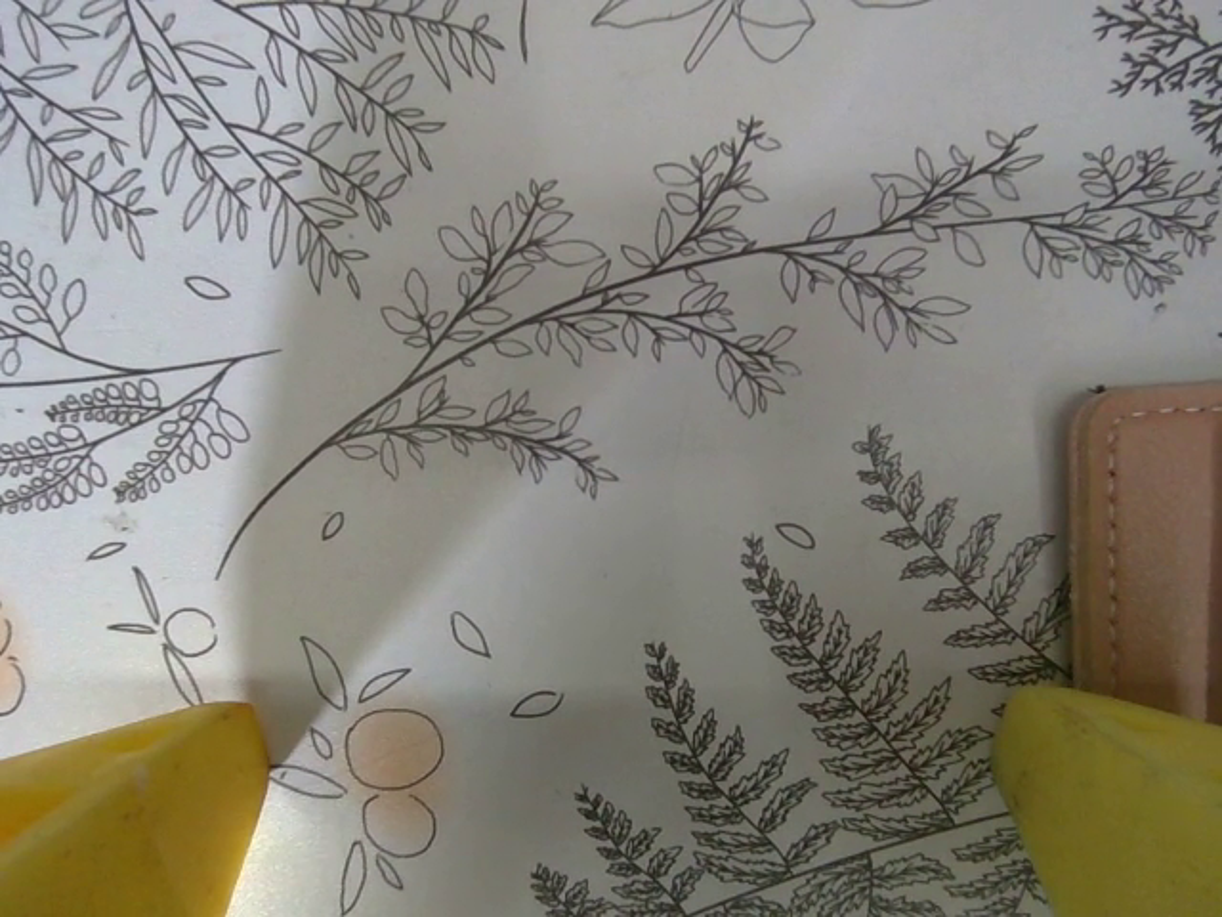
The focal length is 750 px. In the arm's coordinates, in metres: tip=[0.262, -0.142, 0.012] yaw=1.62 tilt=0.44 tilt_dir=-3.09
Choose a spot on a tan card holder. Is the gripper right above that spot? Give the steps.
Tan card holder: at (1148, 444)
Going straight down, the gripper lands at: (631, 730)
Gap right in the image ~ 0.063 m
Gap up in the image ~ 0.035 m
Image right, in the arm's axes = (cos(yaw), sin(yaw)) = (cos(1.62), sin(1.62)) = (-0.049, 0.999)
Image up, in the arm's axes = (-sin(yaw), cos(yaw)) = (-0.999, -0.049)
Move = gap right * image right + gap up * image up = 0.063 * (-0.049, 0.999) + 0.035 * (-0.999, -0.049) = (-0.038, 0.061) m
Goal = tip + move = (0.262, -0.142) + (-0.038, 0.061) = (0.224, -0.081) m
Length of the move = sqrt((-0.038)**2 + 0.061**2) = 0.072 m
Lined up (within 0.02 m)? 0.072 >= 0.02, so no
